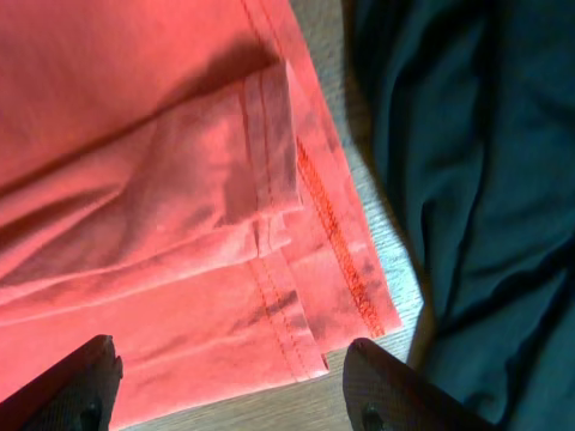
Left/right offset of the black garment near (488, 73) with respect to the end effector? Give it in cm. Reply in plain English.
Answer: The sideways correction needed to align the end effector with the black garment near (488, 73) is 8.4 cm right.
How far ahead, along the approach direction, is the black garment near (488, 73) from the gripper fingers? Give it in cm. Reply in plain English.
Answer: The axial distance from the jaws to the black garment near (488, 73) is 6.3 cm.
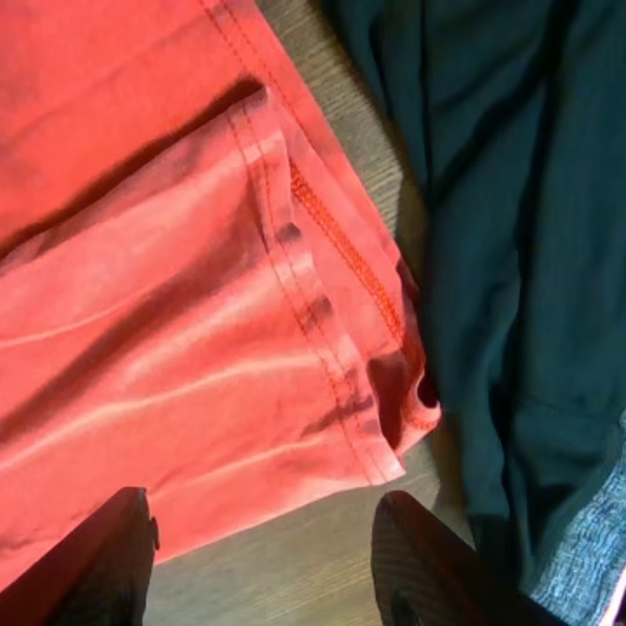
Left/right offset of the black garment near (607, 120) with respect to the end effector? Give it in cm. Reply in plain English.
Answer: The sideways correction needed to align the end effector with the black garment is 11.1 cm right.
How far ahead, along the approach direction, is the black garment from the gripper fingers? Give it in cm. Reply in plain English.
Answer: The axial distance from the jaws to the black garment is 11.8 cm.
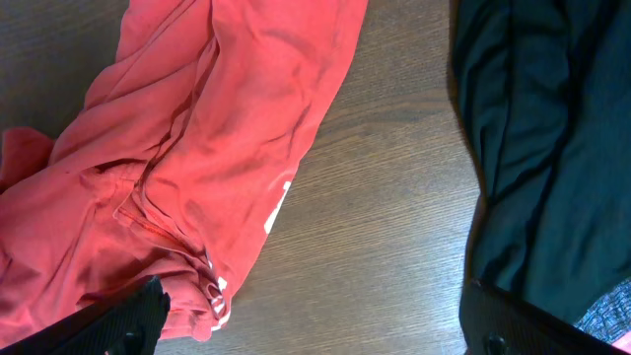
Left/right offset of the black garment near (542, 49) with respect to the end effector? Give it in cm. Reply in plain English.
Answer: The sideways correction needed to align the end effector with the black garment near (542, 49) is 17.4 cm right.
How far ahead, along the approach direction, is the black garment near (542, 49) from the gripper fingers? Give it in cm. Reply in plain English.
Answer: The axial distance from the jaws to the black garment near (542, 49) is 18.9 cm.
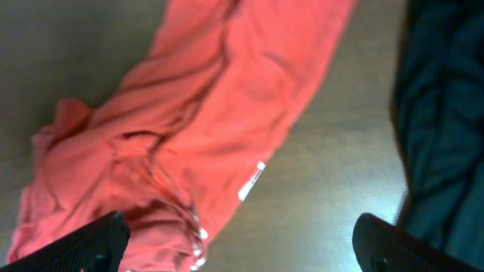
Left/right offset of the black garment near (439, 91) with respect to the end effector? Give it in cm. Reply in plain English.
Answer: The sideways correction needed to align the end effector with the black garment is 21.0 cm right.
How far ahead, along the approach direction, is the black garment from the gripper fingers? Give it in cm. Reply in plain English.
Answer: The axial distance from the jaws to the black garment is 18.3 cm.
